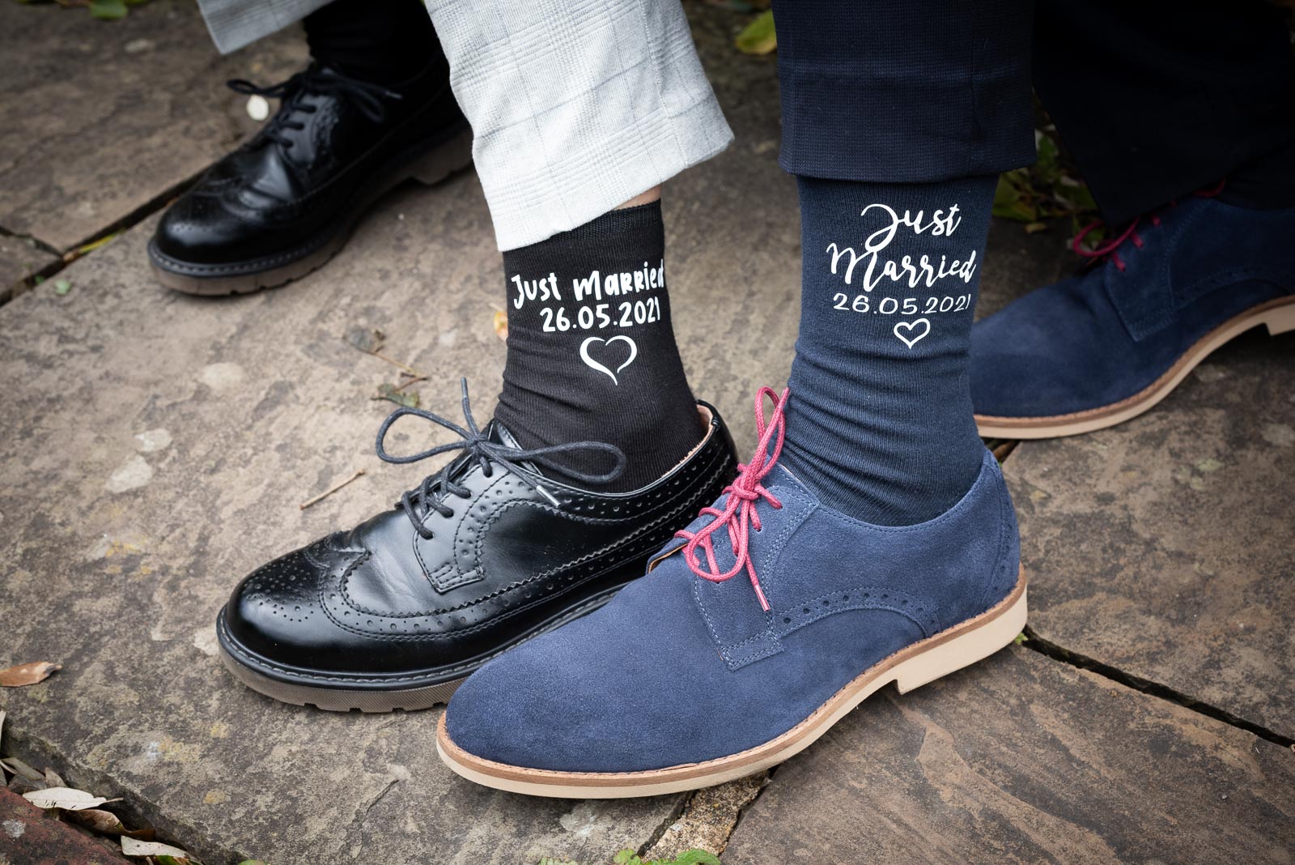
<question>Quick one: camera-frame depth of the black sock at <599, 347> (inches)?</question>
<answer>I'd estimate 27.0 in.</answer>
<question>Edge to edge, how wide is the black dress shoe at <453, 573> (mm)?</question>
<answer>Around 124 mm, I'd say.</answer>
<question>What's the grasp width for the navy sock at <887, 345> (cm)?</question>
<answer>It measures about 7.6 cm.</answer>
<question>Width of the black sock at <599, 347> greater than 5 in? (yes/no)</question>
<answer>No.</answer>
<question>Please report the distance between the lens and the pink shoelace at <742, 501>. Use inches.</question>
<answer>26.1 in, roughly.</answer>
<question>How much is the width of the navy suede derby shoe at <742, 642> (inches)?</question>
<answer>About 4.5 in.</answer>
